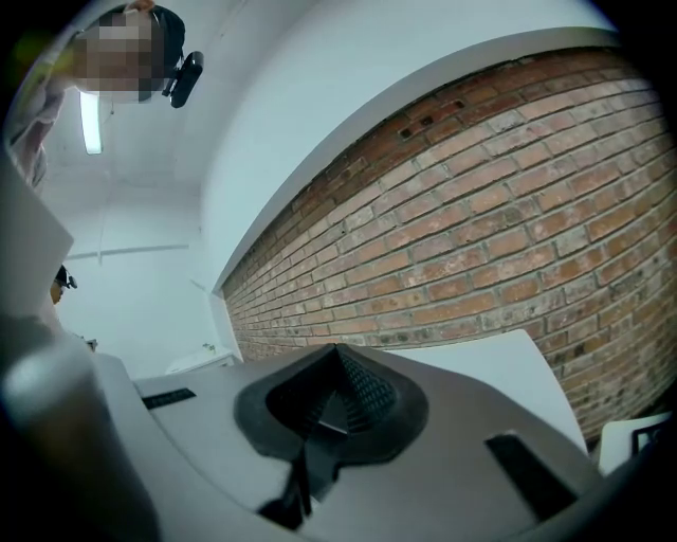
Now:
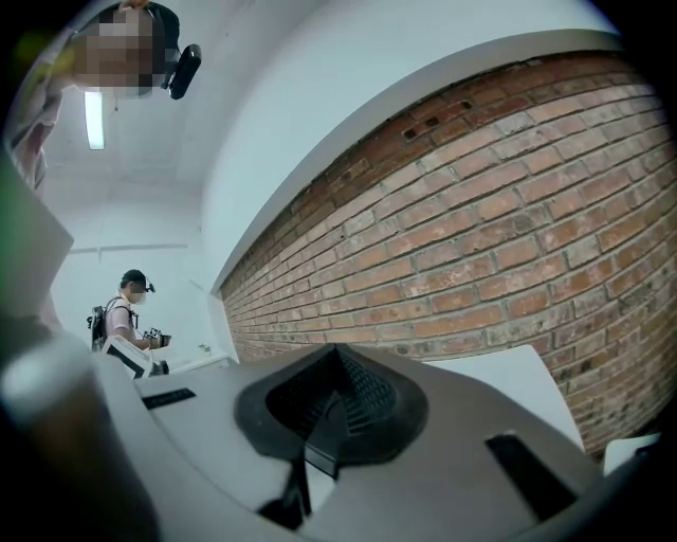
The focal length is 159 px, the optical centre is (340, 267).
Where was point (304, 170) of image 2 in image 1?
[305, 170]
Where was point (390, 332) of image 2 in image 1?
[391, 321]
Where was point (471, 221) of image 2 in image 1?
[463, 215]
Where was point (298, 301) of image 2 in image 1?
[302, 295]
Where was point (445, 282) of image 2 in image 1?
[441, 271]
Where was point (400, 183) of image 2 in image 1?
[397, 180]
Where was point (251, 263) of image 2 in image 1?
[253, 260]
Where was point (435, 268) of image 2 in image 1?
[431, 259]
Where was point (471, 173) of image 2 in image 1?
[463, 169]
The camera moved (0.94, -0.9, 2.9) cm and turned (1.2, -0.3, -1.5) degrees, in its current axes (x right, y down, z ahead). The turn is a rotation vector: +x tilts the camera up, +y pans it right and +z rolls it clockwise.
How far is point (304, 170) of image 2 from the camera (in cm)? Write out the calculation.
Same point in image 1: (305, 170)
Lens distortion: too large to triangulate
Depth ≈ 48.4 cm
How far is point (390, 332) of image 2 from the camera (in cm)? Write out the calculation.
Same point in image 1: (391, 321)
Lens distortion: small
Corrected for the turn = (391, 321) rotated by (-1.2, 0.3, 1.5) degrees = (391, 326)
Shift in y = 326 - 332 = -6 px, too small to triangulate
Depth ≈ 44.4 cm
